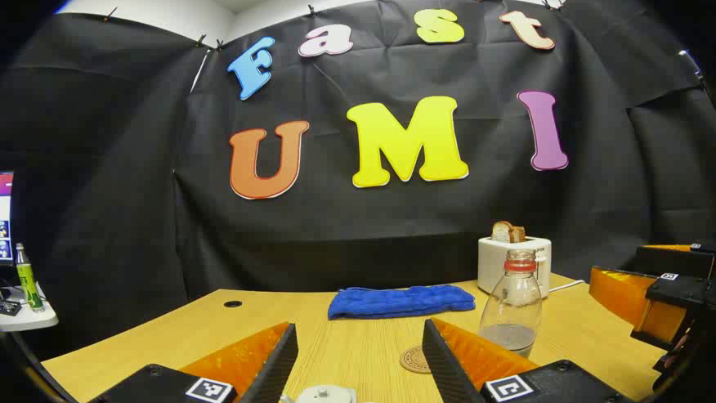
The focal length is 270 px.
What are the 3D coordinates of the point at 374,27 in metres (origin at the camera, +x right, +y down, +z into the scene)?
(0.062, -0.823, 0.853)

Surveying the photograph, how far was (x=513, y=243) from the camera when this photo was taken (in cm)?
53.3

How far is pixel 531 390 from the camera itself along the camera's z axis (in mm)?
48

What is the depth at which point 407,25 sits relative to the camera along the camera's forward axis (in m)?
0.81

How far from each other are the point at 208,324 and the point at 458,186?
2.536 ft

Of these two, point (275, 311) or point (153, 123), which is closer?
point (275, 311)

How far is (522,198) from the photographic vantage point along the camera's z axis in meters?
0.66

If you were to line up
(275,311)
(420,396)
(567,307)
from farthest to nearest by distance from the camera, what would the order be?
(275,311) → (567,307) → (420,396)

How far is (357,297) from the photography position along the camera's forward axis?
24.76 inches

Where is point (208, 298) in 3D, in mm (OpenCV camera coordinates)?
(-470, 334, 666)

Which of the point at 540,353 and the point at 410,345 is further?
the point at 410,345

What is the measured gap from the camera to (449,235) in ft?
2.30

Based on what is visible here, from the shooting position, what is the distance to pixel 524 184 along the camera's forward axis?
663 mm

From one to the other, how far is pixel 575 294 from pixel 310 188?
2.723ft

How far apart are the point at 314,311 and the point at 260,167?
21.96 inches

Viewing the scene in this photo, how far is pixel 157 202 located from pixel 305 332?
0.75 metres

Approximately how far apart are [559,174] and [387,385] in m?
0.79

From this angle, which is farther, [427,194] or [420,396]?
[427,194]

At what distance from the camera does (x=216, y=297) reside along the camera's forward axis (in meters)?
0.69

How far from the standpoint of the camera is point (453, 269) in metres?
0.70

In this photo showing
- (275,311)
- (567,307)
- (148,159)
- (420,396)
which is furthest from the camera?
(148,159)

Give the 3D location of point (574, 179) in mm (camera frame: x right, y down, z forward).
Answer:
(680, -96, 614)

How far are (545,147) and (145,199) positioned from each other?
52.61 inches
